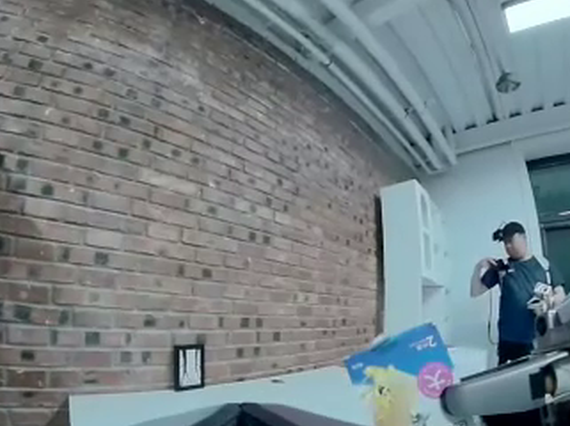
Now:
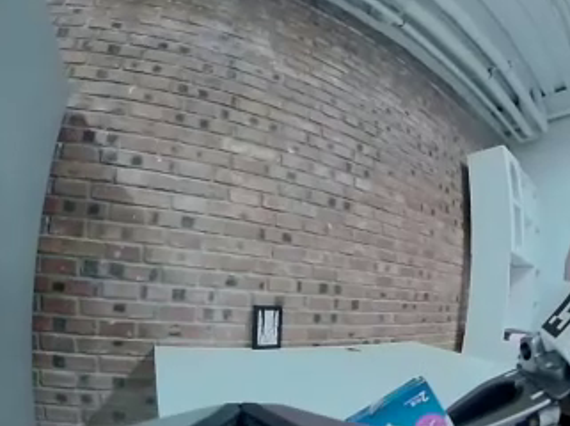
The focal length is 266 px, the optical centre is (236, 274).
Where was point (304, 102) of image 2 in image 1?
[228, 135]
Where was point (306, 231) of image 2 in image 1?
[226, 266]
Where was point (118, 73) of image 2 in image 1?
[36, 92]
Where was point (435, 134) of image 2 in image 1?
[352, 169]
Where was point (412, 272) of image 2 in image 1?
[330, 300]
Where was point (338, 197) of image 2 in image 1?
[258, 231]
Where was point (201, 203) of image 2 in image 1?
[116, 238]
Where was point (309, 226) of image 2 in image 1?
[230, 261]
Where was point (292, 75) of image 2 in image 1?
[217, 108]
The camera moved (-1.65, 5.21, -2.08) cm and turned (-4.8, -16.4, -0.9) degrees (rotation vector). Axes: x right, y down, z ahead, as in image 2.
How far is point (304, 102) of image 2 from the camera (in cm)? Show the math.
In image 1: (228, 135)
Lens distortion: too large to triangulate
Depth ≈ 98.8 cm
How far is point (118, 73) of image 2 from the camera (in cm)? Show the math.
In image 1: (36, 92)
Lens distortion: too large to triangulate
Depth ≈ 74.4 cm
